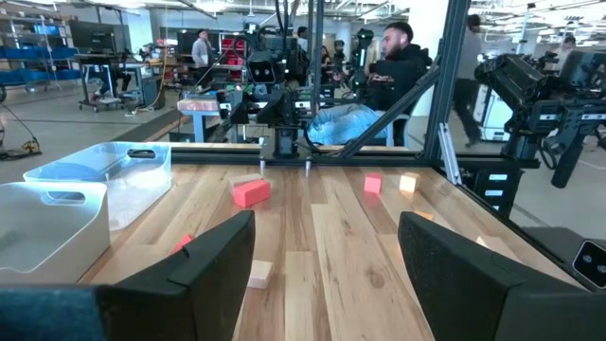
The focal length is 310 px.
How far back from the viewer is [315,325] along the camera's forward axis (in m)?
0.307

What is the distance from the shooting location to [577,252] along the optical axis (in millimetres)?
445

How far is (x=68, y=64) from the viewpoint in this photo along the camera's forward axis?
408.3 cm

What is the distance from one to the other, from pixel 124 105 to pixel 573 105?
185.05 inches

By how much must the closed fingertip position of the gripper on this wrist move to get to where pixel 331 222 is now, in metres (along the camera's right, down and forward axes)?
(0.033, 0.061, 0.392)

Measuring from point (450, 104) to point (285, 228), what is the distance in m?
0.512

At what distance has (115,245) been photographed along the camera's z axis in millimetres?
417

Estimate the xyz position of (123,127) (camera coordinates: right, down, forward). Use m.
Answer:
(-2.253, -0.569, 3.777)

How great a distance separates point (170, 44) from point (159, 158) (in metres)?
3.781

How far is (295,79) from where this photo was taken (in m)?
0.600

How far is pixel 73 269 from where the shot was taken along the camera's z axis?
33.5 cm

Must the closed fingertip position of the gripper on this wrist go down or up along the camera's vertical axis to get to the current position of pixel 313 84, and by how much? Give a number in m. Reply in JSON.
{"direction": "up", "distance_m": 0.184}

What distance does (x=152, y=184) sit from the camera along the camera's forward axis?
534 mm

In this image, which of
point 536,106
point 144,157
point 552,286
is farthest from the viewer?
point 536,106

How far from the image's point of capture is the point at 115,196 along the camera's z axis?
1.459 ft

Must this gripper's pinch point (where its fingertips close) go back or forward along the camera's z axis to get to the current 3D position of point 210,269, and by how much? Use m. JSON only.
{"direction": "back", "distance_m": 0.043}

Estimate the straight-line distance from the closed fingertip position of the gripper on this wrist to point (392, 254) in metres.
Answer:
0.346

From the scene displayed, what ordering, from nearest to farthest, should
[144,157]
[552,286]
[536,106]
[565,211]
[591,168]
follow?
[552,286], [144,157], [536,106], [565,211], [591,168]

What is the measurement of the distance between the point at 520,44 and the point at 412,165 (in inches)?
135.49

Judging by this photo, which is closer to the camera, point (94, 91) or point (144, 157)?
point (144, 157)

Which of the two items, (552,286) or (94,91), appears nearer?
(552,286)

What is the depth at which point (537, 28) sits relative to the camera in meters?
3.140

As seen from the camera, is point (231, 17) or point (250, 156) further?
point (231, 17)

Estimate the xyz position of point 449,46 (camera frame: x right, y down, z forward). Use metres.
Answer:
(0.324, -0.284, 0.683)

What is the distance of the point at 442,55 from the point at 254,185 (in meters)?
0.520

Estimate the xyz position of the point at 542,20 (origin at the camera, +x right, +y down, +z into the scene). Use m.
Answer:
(2.431, -1.568, 3.110)

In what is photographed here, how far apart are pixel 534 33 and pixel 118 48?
4.837m
